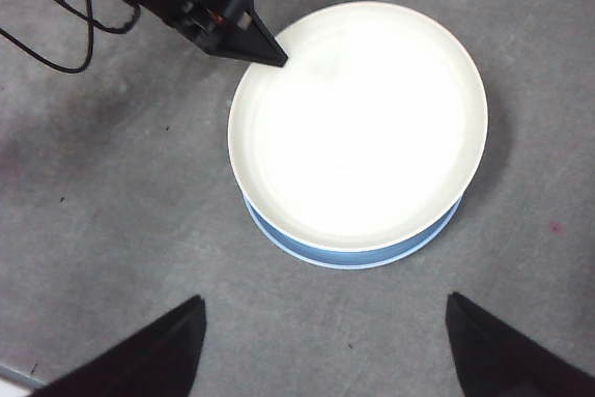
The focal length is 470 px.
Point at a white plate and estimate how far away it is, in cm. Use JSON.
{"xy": [357, 141], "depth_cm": 39.5}
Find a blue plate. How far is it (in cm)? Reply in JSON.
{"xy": [360, 260], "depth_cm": 37.9}
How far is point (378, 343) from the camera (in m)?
0.365
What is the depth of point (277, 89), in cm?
40.4
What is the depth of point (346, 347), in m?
0.367
